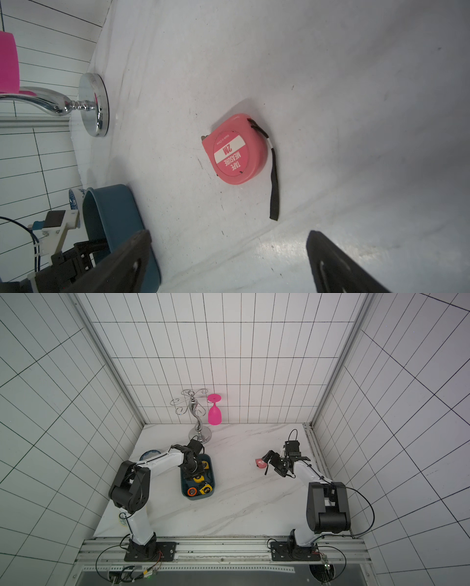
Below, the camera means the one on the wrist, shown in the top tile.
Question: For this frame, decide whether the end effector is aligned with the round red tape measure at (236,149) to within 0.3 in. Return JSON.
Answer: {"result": false}

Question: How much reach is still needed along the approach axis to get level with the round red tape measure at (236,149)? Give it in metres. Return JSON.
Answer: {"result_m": 0.073}

